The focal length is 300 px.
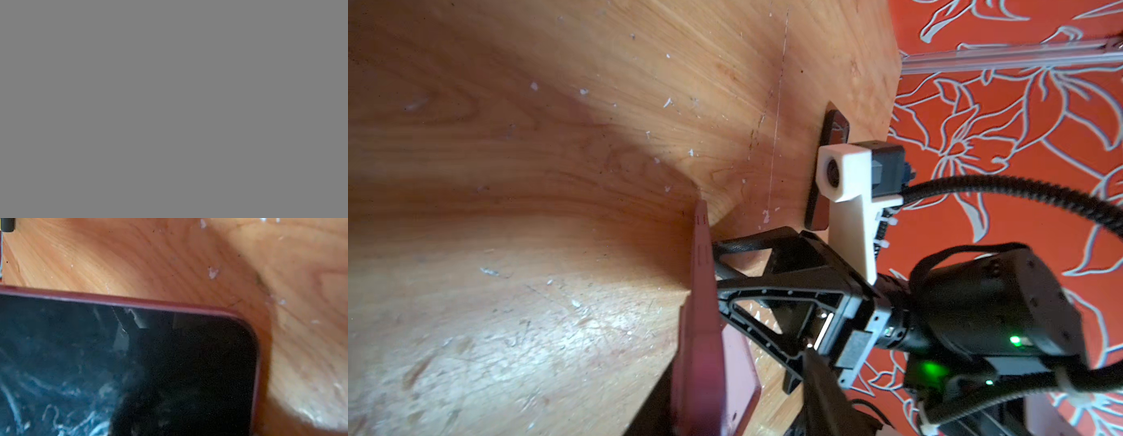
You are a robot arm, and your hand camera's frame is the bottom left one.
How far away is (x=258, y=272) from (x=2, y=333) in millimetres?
85

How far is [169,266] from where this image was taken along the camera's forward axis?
0.423 ft

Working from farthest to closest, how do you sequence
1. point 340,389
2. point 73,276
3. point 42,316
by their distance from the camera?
point 73,276 > point 42,316 > point 340,389

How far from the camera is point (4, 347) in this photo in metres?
0.104

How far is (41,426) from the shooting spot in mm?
111

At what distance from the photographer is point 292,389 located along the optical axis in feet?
0.292

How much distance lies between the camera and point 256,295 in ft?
0.310

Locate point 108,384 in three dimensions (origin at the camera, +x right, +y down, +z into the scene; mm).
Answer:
(-21, 17, 102)

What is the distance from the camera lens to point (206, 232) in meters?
0.108

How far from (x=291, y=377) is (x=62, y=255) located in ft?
0.671

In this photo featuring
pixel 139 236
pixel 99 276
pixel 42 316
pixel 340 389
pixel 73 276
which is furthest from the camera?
pixel 73 276

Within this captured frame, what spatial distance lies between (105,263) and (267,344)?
11.8 centimetres

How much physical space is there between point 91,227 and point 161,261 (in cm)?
8.0

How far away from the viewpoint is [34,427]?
111 millimetres

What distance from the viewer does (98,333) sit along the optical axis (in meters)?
0.097

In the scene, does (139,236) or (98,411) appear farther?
(139,236)

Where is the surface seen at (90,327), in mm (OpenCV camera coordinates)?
(-26, -1, 97)

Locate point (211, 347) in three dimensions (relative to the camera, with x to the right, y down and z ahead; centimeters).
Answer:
(1.1, 0.5, 9.2)

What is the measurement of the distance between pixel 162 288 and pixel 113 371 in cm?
4.7

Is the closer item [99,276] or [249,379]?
[249,379]

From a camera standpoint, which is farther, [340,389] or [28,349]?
[28,349]

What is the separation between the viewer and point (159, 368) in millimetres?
97

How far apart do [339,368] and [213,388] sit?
3.6 centimetres
